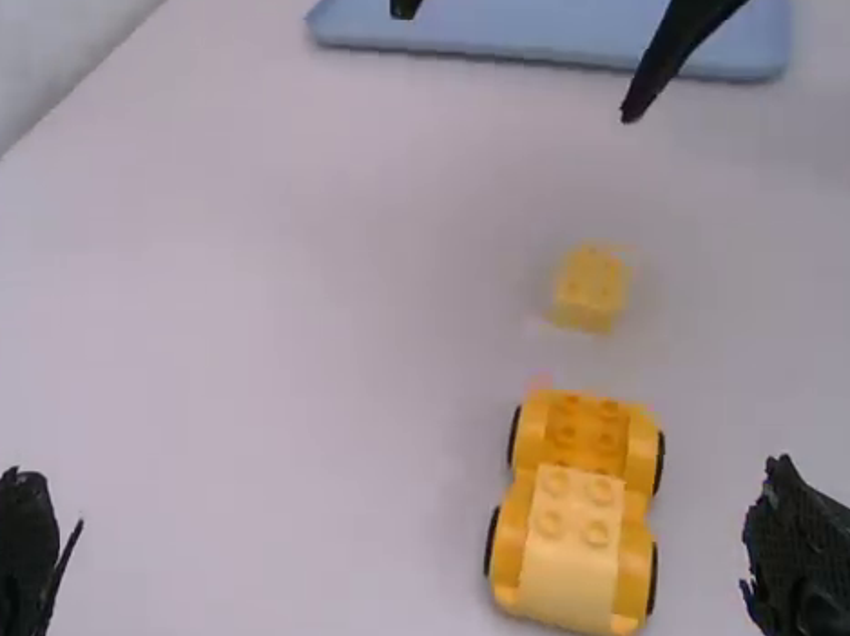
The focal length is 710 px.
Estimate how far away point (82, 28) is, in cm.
62.1
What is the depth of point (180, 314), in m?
0.395
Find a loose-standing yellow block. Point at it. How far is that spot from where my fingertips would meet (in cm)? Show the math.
Where the fingertips would meet: at (397, 515), depth ≈ 9.5 cm
Loose-standing yellow block: at (589, 292), depth ≈ 34.8 cm
Ahead = object depth - fingertip depth = 34.8 - 9.5 = 25.3 cm
Right of the fingertips ≈ 9.6 cm
Down from the fingertips ≈ -1.8 cm
Total distance = √(ahead² + right² + down²) = √(25.3² + 9.6² + (-1.8)²) = 27.1 cm
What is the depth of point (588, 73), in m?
0.523
